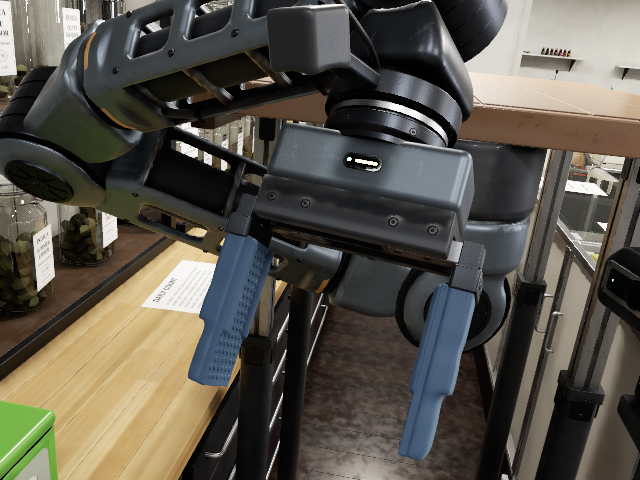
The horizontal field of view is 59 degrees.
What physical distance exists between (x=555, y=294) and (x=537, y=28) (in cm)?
770.2

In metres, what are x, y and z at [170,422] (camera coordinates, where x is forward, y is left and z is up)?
(0.881, 0.233, -0.285)

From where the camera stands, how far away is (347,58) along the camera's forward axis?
219mm

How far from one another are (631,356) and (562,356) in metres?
0.428

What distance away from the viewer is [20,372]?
3.179 ft

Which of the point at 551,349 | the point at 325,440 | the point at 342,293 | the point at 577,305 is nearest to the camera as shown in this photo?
the point at 342,293

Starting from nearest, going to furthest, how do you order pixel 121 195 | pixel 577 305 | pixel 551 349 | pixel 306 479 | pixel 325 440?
pixel 121 195
pixel 577 305
pixel 551 349
pixel 306 479
pixel 325 440

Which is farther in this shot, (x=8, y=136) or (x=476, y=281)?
(x=8, y=136)

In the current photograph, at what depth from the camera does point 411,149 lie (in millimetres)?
258

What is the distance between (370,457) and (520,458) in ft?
1.812

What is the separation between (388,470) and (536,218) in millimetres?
1233

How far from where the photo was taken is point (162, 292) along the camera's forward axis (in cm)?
130.4

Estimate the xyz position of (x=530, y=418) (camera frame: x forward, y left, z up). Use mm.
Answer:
(1751, -653, -553)

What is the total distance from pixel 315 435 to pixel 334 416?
0.147 meters

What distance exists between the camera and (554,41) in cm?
820.2

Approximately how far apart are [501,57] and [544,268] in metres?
4.378

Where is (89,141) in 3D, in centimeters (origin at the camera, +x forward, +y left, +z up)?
(44.1, 18.0, 7.7)

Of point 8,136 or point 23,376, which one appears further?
point 23,376

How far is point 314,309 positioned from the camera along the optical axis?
2328mm

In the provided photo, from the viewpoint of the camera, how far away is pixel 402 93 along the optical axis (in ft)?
0.846

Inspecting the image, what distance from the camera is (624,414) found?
0.560 meters

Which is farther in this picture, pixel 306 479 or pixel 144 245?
pixel 306 479

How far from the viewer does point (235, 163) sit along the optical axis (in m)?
0.550
